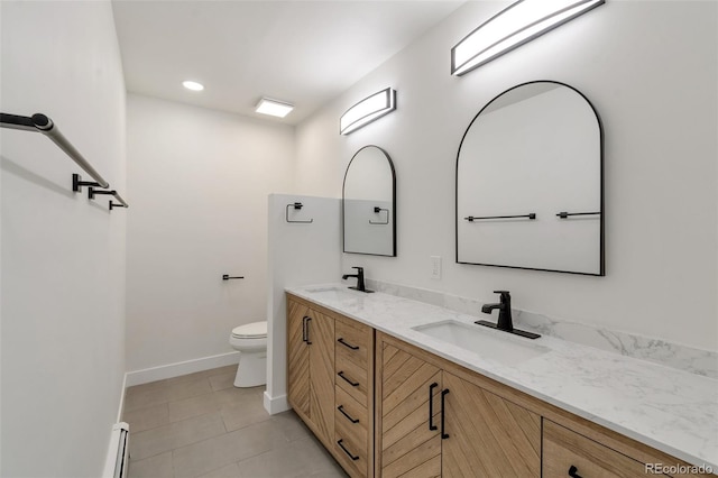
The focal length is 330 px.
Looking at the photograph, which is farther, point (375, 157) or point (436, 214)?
point (375, 157)

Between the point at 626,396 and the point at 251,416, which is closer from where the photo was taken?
the point at 626,396

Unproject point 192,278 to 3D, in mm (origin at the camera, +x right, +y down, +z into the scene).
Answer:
(-1636, 391, 3250)

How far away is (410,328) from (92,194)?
4.55 ft

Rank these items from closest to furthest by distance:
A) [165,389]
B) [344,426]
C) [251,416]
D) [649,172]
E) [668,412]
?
[668,412], [649,172], [344,426], [251,416], [165,389]

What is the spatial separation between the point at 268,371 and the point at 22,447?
202cm

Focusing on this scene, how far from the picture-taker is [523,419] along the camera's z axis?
0.96 meters

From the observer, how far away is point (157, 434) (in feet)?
7.22

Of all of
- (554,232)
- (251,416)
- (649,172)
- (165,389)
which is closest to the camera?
(649,172)

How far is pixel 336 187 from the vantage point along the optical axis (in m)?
3.09

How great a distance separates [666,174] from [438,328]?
107cm

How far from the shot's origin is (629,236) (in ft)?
4.04

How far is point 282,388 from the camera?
253 centimetres

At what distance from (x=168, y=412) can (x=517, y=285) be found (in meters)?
2.60

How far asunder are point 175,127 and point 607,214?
3.48 m

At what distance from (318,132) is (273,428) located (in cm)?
265

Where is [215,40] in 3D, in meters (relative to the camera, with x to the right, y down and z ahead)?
(-0.97, -1.34, 2.23)

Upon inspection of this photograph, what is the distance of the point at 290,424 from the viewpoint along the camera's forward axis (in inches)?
91.7

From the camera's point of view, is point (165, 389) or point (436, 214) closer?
point (436, 214)

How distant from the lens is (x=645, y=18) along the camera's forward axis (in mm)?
1193

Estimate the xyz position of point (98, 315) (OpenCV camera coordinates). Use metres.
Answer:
(-1.11, 0.33, 1.41)

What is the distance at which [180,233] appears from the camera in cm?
320

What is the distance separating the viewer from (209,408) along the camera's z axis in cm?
253
